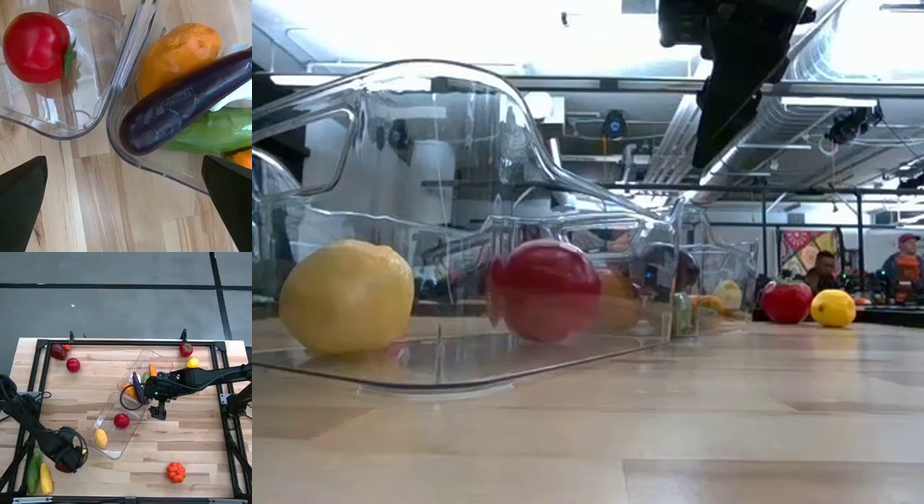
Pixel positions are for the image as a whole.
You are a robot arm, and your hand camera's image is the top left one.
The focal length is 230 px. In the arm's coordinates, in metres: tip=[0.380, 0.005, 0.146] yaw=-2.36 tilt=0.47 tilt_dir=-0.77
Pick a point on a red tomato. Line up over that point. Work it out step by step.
Red tomato: pixel (37, 45)
Spot straight below the gripper: (118, 158)
Error right in the image ≈ -0.077 m
Error up in the image ≈ 0.106 m
Image right, in the arm's axes = (cos(yaw), sin(yaw)) = (cos(-2.36), sin(-2.36)) = (-0.710, -0.704)
Image up, in the arm's axes = (-sin(yaw), cos(yaw)) = (0.704, -0.710)
Move = error right × image right + error up × image up = -0.077 × (-0.710, -0.704) + 0.106 × (0.704, -0.710) = (0.129, -0.021) m
New position = tip + move = (0.380, 0.005) + (0.129, -0.021) = (0.509, -0.016) m
Distance to move = √(0.129² + (-0.021)²) = 0.131 m
Lined up already (within 0.02 m)? 0.131 ≥ 0.02, so no
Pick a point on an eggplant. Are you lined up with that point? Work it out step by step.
Eggplant: pixel (201, 91)
Spot straight below the gripper: (118, 158)
Error right in the image ≈ 0.068 m
Error up in the image ≈ 0.057 m
Image right, in the arm's axes = (cos(yaw), sin(yaw)) = (cos(-2.36), sin(-2.36)) = (-0.710, -0.704)
Image up, in the arm's axes = (-sin(yaw), cos(yaw)) = (0.704, -0.710)
Move = error right × image right + error up × image up = 0.068 × (-0.710, -0.704) + 0.057 × (0.704, -0.710) = (-0.008, -0.088) m
New position = tip + move = (0.380, 0.005) + (-0.008, -0.088) = (0.372, -0.083) m
Distance to move = √((-0.008)² + (-0.088)²) = 0.088 m
Lined up (within 0.02 m)? 0.088 ≥ 0.02, so no
